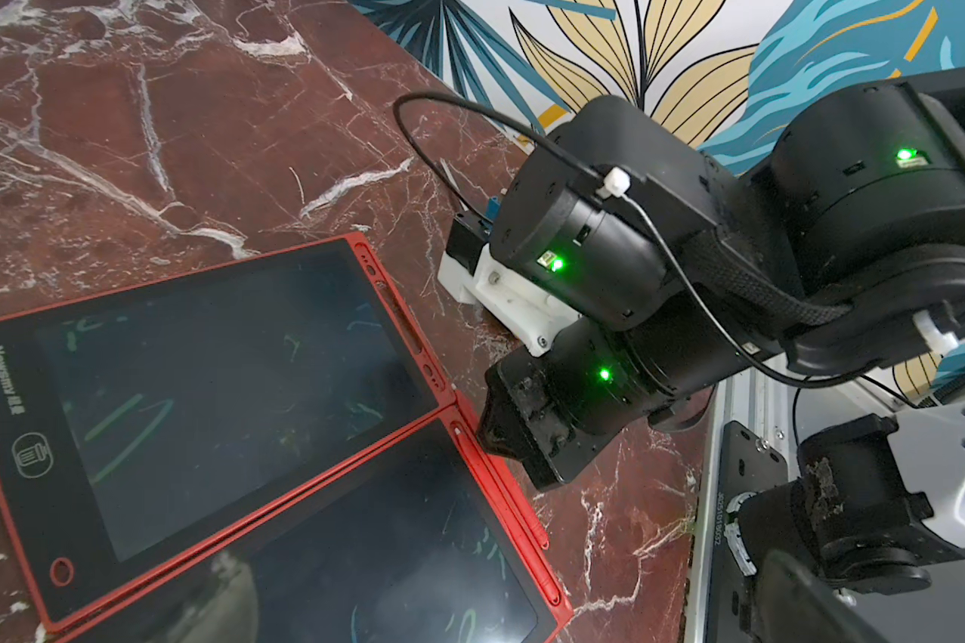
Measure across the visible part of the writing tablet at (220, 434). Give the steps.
Real size: about 14.2 cm
Edge pixels: (165, 280), (251, 520)
Size in the image = sqrt((251 - 165)^2 + (520 - 280)^2) = 255 px
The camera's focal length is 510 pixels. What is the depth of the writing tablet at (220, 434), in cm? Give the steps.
Depth = focal length * real size / size in the image = 510 * 14.2 / 255 = 28.4 cm
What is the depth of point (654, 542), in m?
0.379
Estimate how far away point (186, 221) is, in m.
0.333
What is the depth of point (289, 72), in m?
0.448
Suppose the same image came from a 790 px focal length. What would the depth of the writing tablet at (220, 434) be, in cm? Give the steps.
Depth = focal length * real size / size in the image = 790 * 14.2 / 255 = 44.0 cm
